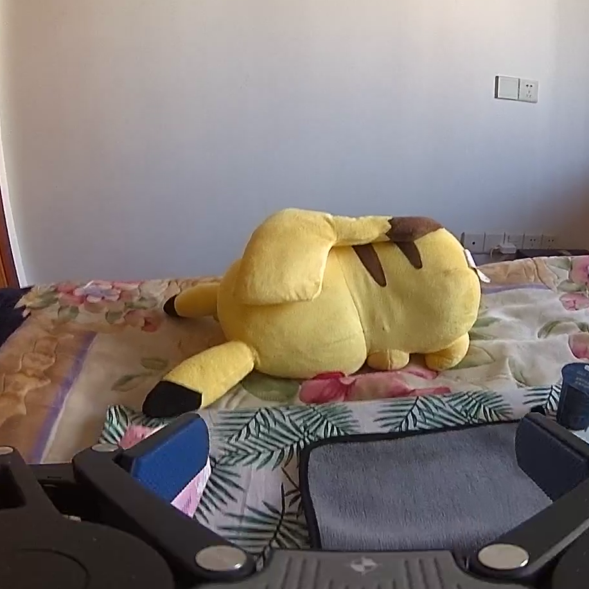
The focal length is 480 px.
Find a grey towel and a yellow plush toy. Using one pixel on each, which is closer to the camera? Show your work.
Grey towel: pixel (441, 489), depth: about 45.4 cm
Yellow plush toy: pixel (323, 292), depth: about 63.8 cm
Compare the depths: 45.4 < 63.8
Answer: grey towel
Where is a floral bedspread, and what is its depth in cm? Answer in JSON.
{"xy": [91, 347], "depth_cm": 66.7}
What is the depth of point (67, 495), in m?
0.08
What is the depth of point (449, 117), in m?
1.56
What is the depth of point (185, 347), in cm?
72.5
